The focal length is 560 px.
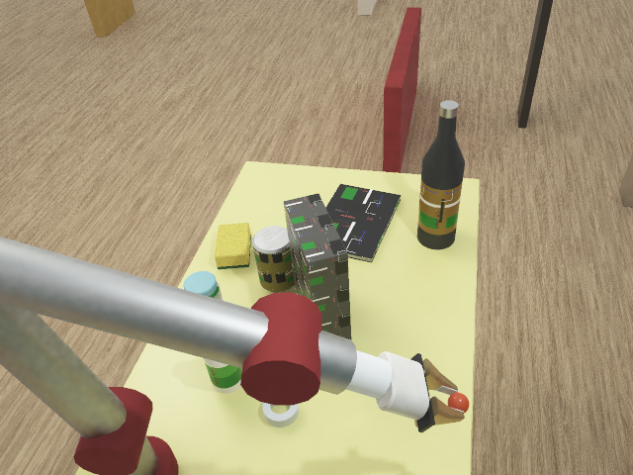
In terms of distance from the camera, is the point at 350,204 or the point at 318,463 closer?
the point at 318,463

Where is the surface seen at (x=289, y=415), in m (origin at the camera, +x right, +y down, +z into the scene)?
(-0.041, 0.269, 0.853)

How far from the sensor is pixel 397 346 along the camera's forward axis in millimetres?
955

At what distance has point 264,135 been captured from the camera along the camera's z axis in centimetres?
277.4

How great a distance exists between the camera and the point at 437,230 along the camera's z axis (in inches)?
42.76

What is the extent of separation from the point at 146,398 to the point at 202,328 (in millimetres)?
276

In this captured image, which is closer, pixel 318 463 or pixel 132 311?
pixel 132 311

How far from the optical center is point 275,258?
1.000m

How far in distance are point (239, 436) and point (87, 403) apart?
0.277 m

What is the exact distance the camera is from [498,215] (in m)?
2.218

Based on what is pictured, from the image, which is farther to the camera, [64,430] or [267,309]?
[64,430]

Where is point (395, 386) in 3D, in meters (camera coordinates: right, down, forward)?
(0.083, 0.157, 0.594)

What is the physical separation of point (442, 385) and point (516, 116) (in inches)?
93.50

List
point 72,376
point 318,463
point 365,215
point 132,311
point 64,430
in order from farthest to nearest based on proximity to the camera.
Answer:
1. point 64,430
2. point 365,215
3. point 318,463
4. point 72,376
5. point 132,311

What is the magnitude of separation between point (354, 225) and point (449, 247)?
19.9cm

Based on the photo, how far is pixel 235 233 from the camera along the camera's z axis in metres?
1.146

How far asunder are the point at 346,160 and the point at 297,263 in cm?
167.2

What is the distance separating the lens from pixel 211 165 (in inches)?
102.71

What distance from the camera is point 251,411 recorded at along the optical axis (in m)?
0.883

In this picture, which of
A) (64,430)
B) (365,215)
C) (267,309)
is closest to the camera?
(267,309)

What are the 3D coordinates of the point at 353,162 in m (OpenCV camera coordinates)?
(0.168, -0.338, 2.549)

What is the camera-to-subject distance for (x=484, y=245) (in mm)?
2096

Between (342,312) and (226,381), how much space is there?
214 millimetres
